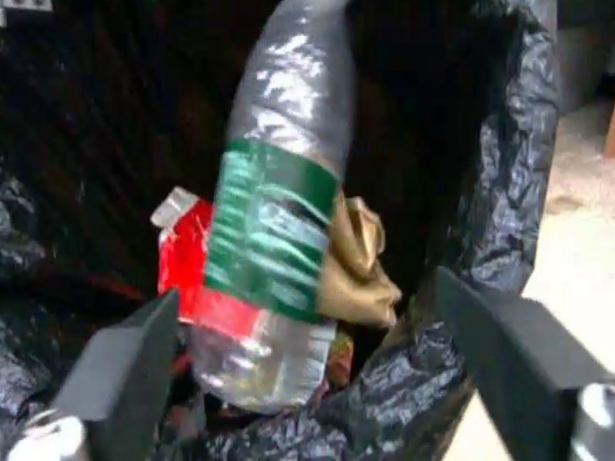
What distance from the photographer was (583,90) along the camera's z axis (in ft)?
3.579

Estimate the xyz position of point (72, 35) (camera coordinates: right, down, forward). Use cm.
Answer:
(-14.0, -8.7, 24.8)

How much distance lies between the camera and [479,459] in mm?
410

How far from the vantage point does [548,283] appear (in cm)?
61.6

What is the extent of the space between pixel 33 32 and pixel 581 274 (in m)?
0.682

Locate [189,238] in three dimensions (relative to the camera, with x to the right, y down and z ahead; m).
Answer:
(-0.085, 0.004, 0.303)

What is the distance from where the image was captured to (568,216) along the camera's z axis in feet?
2.461

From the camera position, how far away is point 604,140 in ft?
3.260

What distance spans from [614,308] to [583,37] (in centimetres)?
60.4

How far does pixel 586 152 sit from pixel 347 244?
0.897 m

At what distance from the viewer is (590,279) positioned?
24.48 inches

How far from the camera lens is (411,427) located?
0.165m

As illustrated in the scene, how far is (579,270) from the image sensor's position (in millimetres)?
636

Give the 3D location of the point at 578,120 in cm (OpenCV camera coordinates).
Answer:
(65.2, -19.8, 108.6)

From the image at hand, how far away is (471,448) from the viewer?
1.377 feet
